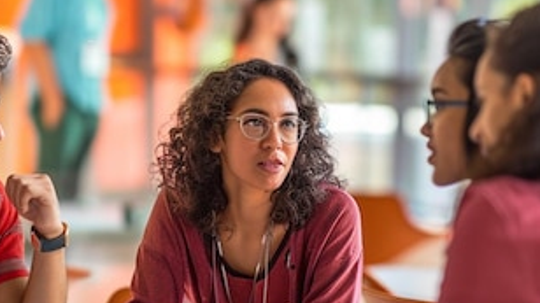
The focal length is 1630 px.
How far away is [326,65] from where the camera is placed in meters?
12.2

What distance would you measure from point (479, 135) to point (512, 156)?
0.58 feet

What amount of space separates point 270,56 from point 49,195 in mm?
6130

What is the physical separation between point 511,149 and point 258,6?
700 cm

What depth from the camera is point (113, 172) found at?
1308 centimetres

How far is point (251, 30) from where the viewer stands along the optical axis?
9.29 meters

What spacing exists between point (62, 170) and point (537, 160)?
8.29 m

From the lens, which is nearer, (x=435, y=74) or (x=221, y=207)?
(x=435, y=74)

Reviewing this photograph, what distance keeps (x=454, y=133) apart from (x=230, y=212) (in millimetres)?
893

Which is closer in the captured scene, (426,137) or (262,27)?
(426,137)

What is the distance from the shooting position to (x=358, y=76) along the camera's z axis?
1193 centimetres

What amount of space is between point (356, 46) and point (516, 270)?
32.3ft

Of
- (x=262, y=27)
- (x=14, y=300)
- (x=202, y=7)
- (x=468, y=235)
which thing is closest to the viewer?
(x=468, y=235)

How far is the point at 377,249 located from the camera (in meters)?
5.70

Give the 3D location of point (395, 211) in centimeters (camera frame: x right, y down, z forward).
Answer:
(44, 21, 571)

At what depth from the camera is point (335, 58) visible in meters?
12.1

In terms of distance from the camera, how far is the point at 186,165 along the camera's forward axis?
3519 mm

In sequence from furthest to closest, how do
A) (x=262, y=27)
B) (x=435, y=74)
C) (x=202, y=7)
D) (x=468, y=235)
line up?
1. (x=202, y=7)
2. (x=262, y=27)
3. (x=435, y=74)
4. (x=468, y=235)

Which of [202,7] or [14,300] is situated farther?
[202,7]

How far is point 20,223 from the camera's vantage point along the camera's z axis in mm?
3294

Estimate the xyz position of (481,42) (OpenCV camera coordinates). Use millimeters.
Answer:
(351, -180, 2730)

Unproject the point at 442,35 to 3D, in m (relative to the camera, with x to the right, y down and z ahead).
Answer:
(1.19, -0.80, 11.33)

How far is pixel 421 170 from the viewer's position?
37.7 ft
